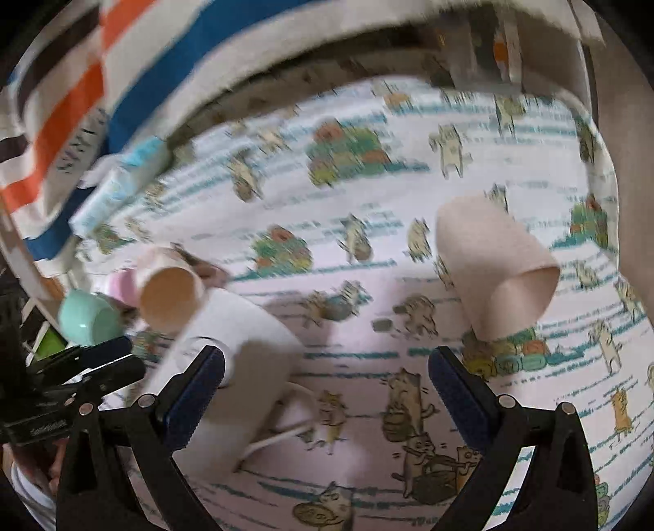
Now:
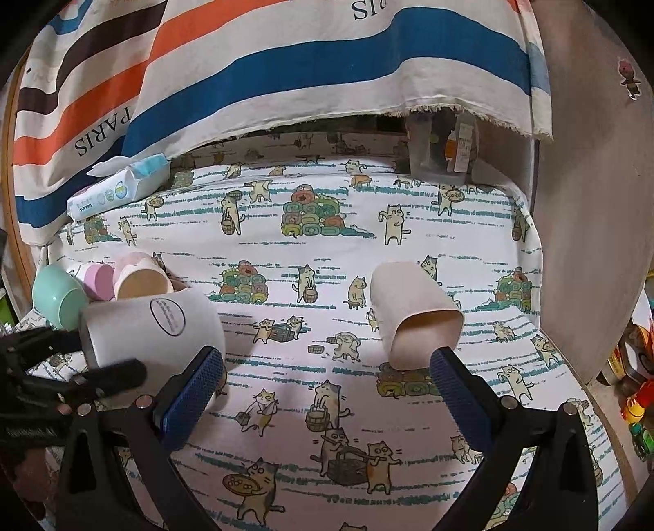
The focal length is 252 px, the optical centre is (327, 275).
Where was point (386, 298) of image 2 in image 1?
[464, 251]
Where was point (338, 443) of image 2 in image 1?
[423, 454]
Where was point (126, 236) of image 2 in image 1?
[138, 235]
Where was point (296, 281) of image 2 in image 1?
[342, 237]
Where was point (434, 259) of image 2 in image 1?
[502, 189]
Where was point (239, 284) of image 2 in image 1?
[276, 253]
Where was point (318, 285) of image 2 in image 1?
[370, 237]
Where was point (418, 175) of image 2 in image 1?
[465, 87]
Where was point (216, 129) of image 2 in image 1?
[201, 87]
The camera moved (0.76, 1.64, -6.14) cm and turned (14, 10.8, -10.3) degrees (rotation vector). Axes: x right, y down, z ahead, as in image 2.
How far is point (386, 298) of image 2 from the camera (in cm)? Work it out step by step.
Same point in image 1: (464, 251)
Lens distortion: too large to triangulate
Depth ~ 23.2 cm
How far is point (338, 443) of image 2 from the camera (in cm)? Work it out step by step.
Same point in image 1: (423, 454)
Lens distortion: too large to triangulate
Depth ~ 15.3 cm
